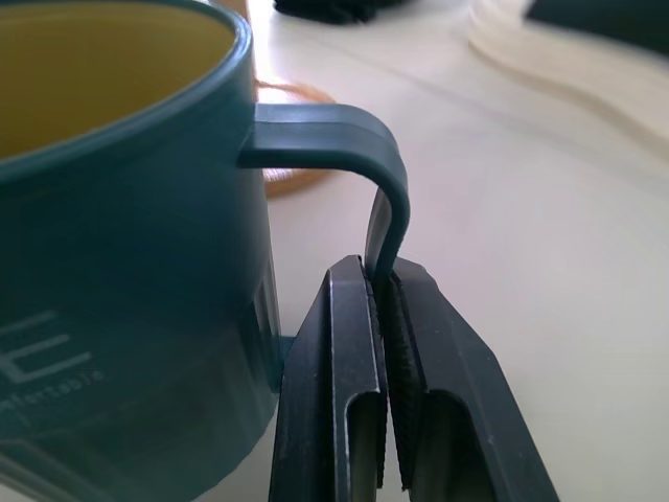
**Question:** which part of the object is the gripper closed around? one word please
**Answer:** handle

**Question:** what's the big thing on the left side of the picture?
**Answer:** it's a dark teal mug with a yellow inside.

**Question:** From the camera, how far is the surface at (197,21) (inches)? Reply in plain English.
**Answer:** I'd say 3 in.

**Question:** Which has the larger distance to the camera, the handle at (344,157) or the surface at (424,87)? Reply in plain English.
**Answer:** Looks like the surface at (424,87).

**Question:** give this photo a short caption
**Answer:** robot gripper grasping a cup

